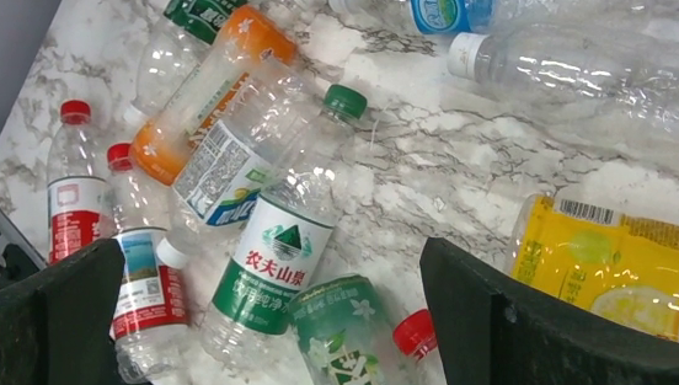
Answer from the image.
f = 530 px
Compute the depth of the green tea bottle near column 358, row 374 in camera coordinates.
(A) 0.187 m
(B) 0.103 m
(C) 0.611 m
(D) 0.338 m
(D) 0.338 m
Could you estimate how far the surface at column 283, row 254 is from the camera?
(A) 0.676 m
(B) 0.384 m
(B) 0.384 m
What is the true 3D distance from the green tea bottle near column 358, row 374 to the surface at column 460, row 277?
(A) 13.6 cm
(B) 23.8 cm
(B) 23.8 cm
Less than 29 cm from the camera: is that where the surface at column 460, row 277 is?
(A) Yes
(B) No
(A) Yes
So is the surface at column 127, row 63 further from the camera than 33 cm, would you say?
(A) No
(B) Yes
(B) Yes
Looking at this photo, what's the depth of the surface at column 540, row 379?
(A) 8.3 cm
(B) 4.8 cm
(A) 8.3 cm
